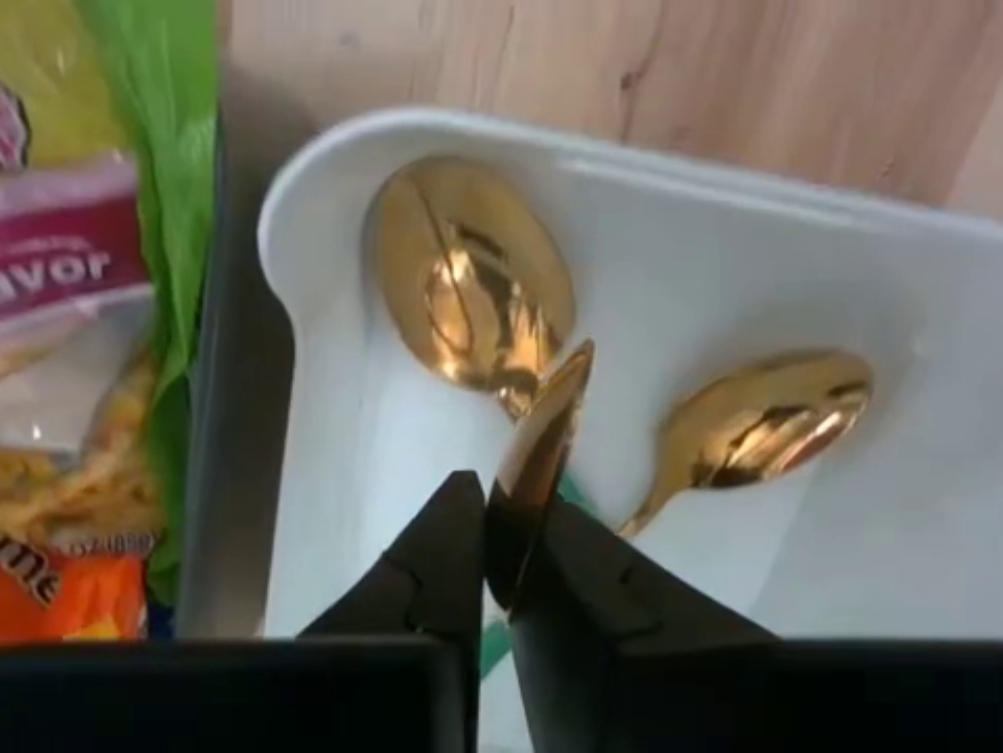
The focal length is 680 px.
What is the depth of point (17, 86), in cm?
7.9
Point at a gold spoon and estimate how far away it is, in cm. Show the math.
Position in the image: (772, 415)
Opposite edges: (715, 384), (758, 481)
Apparent span = √((758 − 715)² + (481 − 384)²) = 106 px
Actual span ≈ 2.6 cm
Depth = focal length × actual span ÷ apparent span = 680 × 2.6 ÷ 106 = 16.7 cm
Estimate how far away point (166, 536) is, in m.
0.11
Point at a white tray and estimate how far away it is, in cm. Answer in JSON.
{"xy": [924, 536], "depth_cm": 18.1}
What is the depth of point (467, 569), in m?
0.07
